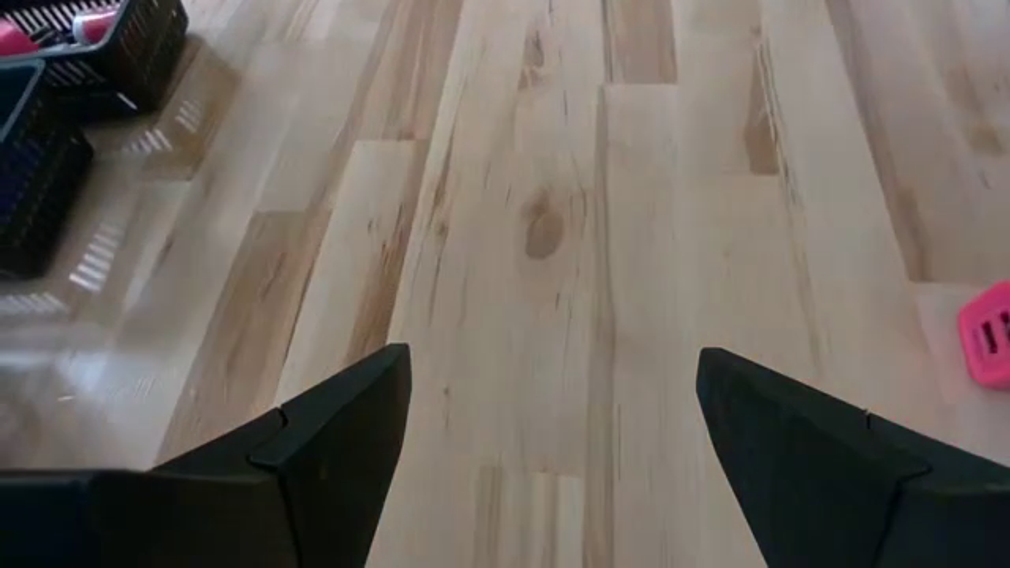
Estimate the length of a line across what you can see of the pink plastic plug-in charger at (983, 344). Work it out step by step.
Real size ≈ 3.4 cm
Edge pixels: (983, 294), (983, 385)
Apparent size = 385 - 294 = 91 px
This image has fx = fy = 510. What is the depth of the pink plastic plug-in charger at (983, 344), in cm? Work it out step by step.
Depth = focal length × real size / apparent size = 510 × 3.4 / 91 = 19.1 cm
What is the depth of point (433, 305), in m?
0.232
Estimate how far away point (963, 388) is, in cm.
19.2
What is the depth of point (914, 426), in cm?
18.7
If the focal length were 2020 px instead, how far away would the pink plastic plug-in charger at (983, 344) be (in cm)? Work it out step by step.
Depth = focal length × real size / apparent size = 2020 × 3.4 / 91 = 75.5 cm
